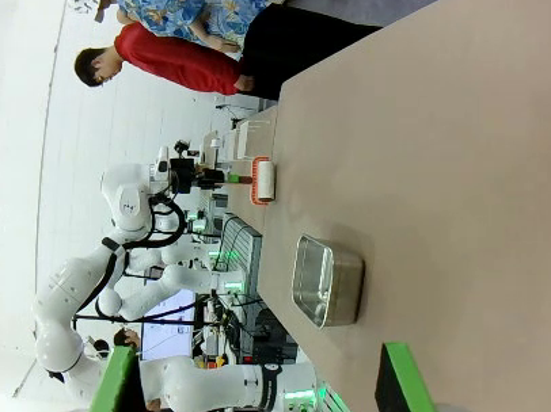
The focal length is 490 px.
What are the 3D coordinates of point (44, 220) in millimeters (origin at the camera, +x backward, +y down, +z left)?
(-3972, 106, 2027)

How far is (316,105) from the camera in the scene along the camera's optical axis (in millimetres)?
1030

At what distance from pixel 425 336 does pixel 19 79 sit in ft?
13.981

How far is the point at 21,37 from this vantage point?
3783 mm

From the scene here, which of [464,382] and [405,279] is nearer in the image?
[464,382]

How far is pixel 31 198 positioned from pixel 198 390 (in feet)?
11.345

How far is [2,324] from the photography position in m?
3.881

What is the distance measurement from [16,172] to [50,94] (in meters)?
0.747

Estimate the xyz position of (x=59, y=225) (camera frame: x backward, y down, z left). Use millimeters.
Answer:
(-4020, 157, 1901)

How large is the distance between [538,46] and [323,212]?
57.4 centimetres

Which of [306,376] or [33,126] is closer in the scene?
[306,376]

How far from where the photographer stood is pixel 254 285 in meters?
2.250

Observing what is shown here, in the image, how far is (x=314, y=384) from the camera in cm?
120.2

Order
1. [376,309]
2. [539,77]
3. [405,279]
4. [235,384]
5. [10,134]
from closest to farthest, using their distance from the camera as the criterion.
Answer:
[539,77] < [405,279] < [376,309] < [235,384] < [10,134]

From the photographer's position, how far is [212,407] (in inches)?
44.51

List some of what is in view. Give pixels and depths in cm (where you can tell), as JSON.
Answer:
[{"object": "tan table", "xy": [539, 118], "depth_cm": 40.2}, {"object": "small steel pan", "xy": [329, 279]}]

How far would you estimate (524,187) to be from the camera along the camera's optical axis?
41.7cm

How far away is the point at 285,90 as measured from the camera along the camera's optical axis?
4.296ft
